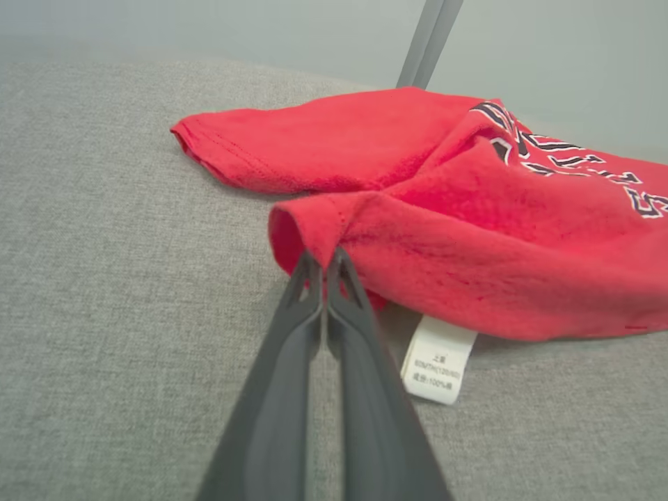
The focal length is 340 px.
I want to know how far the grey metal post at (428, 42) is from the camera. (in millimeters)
614

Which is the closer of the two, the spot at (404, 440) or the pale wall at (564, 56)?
spot at (404, 440)

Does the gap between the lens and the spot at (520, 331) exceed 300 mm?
No

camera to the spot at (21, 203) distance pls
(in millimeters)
151

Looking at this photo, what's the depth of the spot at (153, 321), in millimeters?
132

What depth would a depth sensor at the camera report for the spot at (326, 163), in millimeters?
192

